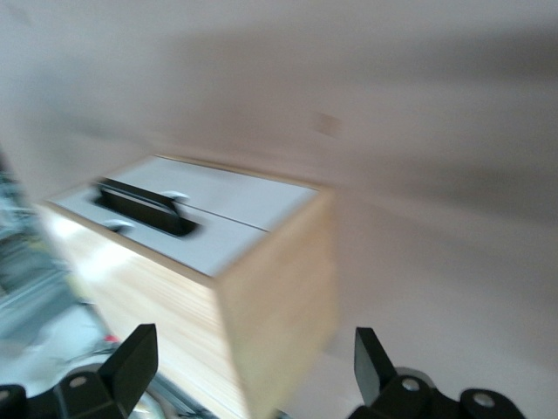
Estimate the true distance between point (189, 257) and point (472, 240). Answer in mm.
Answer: 285 millimetres
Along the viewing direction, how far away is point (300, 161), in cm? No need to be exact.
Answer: 43 centimetres
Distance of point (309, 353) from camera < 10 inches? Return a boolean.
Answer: false
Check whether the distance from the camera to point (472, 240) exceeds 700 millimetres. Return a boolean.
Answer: false
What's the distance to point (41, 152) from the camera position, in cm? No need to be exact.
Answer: 99 centimetres
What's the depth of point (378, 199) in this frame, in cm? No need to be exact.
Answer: 39 centimetres
